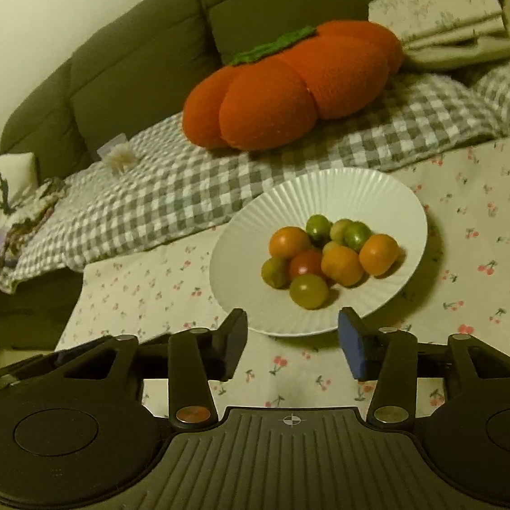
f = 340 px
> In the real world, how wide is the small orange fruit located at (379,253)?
roughly 2.7 cm
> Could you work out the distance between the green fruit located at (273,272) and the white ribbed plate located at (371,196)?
Estimated: 12.4 cm.
